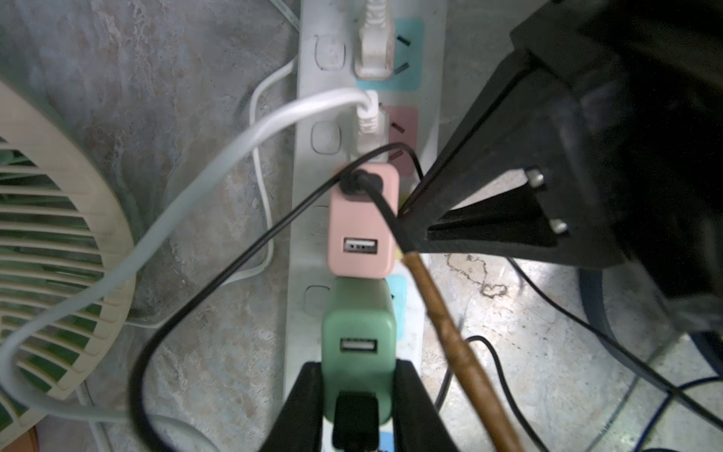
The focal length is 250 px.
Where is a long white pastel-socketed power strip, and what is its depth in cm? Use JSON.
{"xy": [332, 19], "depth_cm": 13.4}
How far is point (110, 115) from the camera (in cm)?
17.3
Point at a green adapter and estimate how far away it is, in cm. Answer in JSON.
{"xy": [360, 324], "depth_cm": 7.5}
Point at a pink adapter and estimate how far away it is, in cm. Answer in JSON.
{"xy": [362, 245], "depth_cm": 9.4}
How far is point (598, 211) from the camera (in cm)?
7.6
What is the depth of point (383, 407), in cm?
7.5
